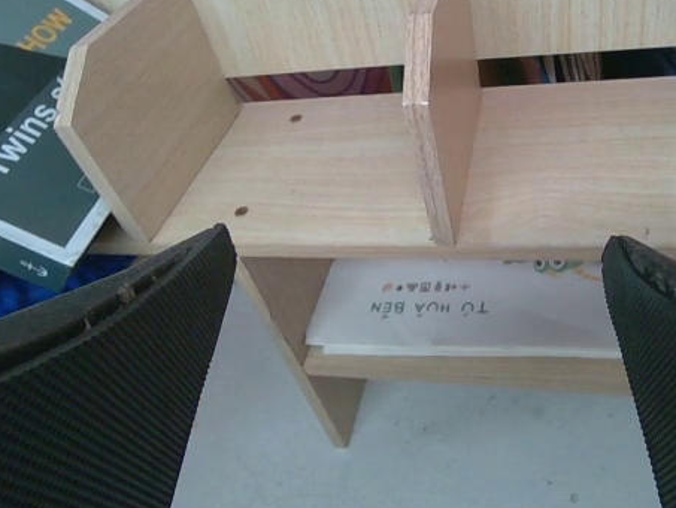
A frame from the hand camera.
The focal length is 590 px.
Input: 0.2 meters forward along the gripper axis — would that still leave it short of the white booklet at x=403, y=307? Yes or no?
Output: no
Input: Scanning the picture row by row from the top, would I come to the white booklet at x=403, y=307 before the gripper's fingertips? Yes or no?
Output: no
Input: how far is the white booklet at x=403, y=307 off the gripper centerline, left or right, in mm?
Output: left: 14 millimeters
